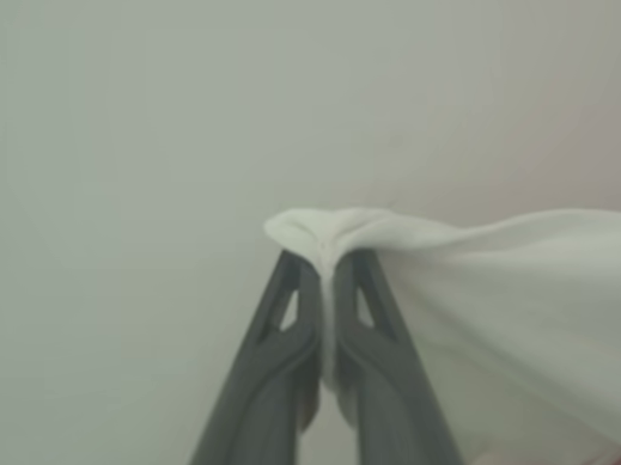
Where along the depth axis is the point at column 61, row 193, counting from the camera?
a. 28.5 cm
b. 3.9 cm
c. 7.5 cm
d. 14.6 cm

a. 28.5 cm

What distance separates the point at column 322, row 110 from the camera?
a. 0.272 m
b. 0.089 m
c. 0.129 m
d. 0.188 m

a. 0.272 m

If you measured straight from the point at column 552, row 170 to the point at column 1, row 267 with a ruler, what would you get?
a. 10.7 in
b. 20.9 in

a. 10.7 in

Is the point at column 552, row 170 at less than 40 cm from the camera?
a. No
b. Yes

b. Yes

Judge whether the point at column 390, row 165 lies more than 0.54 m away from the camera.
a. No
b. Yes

a. No

